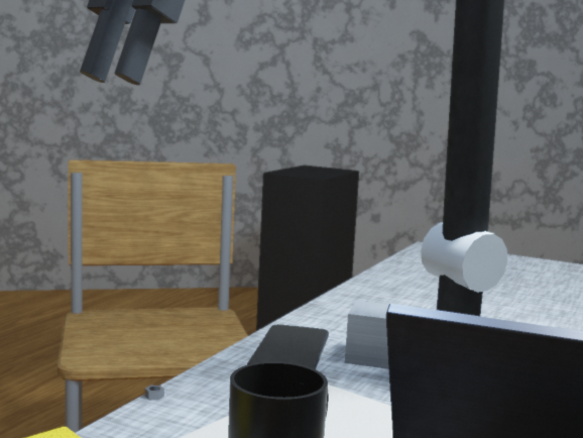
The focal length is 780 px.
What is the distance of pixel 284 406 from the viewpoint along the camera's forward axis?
21.28 inches

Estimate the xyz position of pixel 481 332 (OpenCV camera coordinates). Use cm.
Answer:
(9.4, 5.6, 38.9)

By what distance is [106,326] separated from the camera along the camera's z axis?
1.911 m

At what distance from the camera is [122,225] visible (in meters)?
1.999

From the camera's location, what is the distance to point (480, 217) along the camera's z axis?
0.765 metres

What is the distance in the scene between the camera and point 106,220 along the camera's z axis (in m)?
1.987

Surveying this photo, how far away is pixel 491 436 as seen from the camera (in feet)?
1.421

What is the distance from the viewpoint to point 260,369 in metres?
0.604

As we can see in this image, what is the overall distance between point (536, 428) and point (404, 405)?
71mm

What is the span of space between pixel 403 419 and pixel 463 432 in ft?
0.111

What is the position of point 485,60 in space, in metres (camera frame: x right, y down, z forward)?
(0.181, -0.148, 0.734)

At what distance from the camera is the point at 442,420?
1.438ft

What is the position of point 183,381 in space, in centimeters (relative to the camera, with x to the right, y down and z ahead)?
(-11.0, 16.5, 79.4)

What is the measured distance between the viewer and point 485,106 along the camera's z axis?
744 millimetres

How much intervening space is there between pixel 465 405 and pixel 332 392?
1.226 ft

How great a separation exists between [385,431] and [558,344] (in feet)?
1.165

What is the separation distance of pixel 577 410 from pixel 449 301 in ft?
1.262
